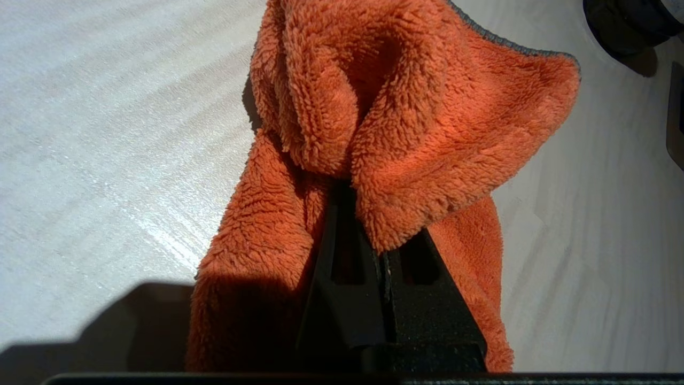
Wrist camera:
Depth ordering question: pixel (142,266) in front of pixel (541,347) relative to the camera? yes
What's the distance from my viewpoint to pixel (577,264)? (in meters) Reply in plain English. I'd say 0.176 metres.
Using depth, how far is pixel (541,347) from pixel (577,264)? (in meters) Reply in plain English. Straight line: 0.051 metres.
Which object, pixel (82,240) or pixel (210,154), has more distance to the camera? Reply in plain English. pixel (210,154)
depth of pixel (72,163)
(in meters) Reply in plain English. It's about 0.097 metres away.
